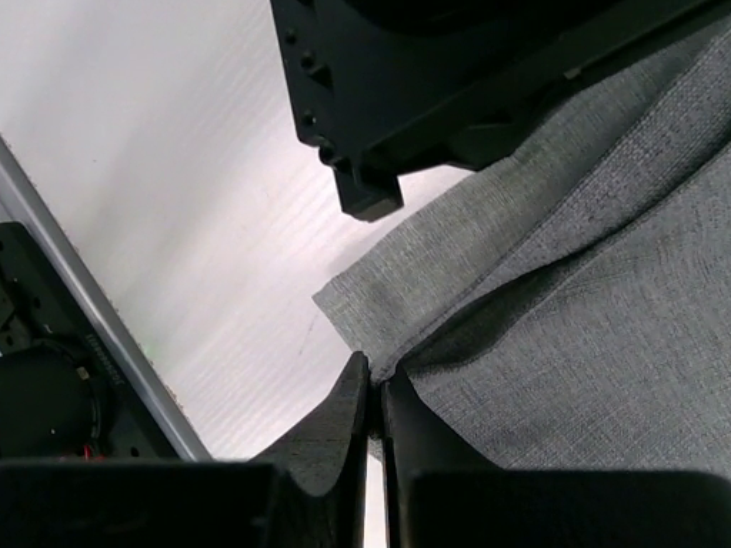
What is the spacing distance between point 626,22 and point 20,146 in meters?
0.324

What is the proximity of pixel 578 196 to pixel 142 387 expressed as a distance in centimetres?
23.8

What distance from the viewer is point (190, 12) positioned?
0.797 ft

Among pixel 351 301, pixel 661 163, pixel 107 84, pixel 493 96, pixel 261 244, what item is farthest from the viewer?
pixel 107 84

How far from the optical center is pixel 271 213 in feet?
0.794

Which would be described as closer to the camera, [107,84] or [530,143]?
[530,143]

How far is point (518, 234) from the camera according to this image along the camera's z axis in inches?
7.66

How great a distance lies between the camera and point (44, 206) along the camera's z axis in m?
0.313

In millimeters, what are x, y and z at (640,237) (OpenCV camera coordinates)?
(87, -11, 174)

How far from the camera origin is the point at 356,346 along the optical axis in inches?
8.74

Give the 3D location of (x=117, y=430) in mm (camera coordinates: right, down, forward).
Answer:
(-134, 85, 302)

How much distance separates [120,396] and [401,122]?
26.1 cm

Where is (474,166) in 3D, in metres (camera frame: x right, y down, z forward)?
(0.035, -0.034, 0.177)

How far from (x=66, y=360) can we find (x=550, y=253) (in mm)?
251

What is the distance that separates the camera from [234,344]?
0.871 ft

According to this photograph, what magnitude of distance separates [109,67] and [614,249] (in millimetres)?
239

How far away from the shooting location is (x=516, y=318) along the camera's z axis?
0.629 ft

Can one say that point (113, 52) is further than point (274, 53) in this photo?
Yes

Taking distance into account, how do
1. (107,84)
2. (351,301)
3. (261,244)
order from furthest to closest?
(107,84) > (261,244) > (351,301)

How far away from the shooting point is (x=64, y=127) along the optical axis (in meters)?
0.291

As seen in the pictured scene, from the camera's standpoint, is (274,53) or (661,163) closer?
(661,163)

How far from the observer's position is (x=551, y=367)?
191 mm

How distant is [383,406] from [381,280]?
11.5 cm
